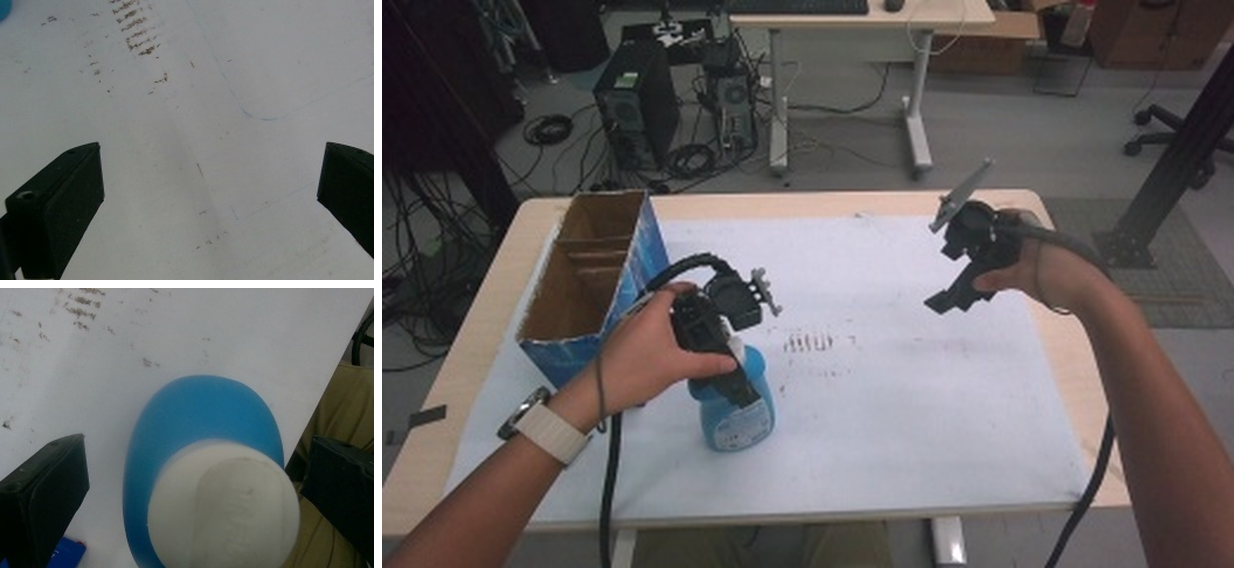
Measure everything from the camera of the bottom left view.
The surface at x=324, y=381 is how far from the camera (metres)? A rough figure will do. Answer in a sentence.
The estimated depth of the surface at x=324, y=381 from the camera is 0.25 metres.
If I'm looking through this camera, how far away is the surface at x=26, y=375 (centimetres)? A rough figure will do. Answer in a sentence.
The range from the camera to the surface at x=26, y=375 is 22 centimetres.
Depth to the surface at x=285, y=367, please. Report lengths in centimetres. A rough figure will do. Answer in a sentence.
The surface at x=285, y=367 sits 24 centimetres from the camera.
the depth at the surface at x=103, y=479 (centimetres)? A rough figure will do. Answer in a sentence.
The z-distance from the camera to the surface at x=103, y=479 is 24 centimetres.
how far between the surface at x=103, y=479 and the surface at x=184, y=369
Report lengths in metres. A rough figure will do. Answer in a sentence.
The segment joining the surface at x=103, y=479 and the surface at x=184, y=369 has a length of 0.13 metres.
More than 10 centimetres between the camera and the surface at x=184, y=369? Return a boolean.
true
